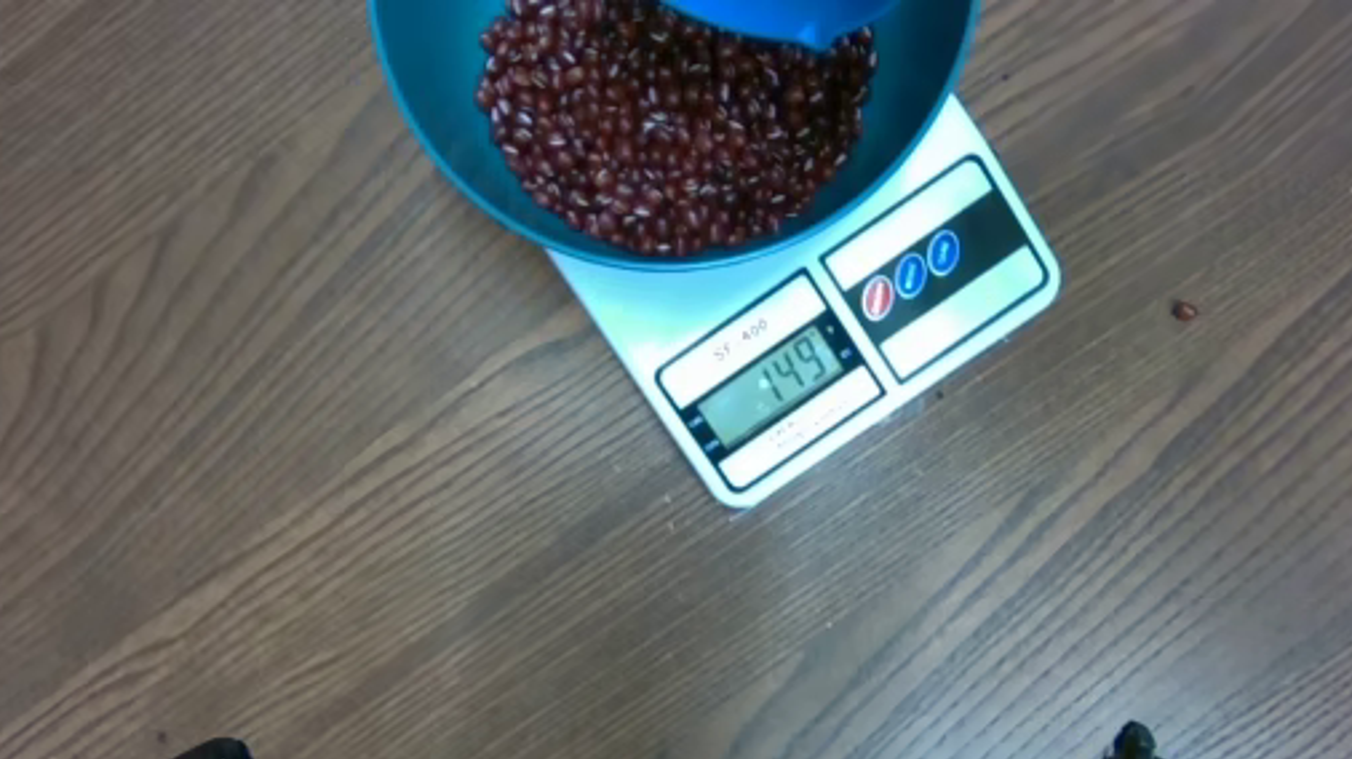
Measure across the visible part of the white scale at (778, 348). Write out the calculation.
Real size ≈ 15.2 cm
Edges: (643, 386), (993, 155)
Size in pixels = sqrt((993 - 643)^2 + (386 - 155)^2) = 419 px
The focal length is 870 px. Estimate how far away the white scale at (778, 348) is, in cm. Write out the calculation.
Depth = focal length * real size / size in pixels = 870 * 15.2 / 419 = 31.6 cm
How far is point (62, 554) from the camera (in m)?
0.352
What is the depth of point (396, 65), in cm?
24.0
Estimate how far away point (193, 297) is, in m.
0.346
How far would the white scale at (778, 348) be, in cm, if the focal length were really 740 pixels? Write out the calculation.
Depth = focal length * real size / size in pixels = 740 * 15.2 / 419 = 26.8 cm
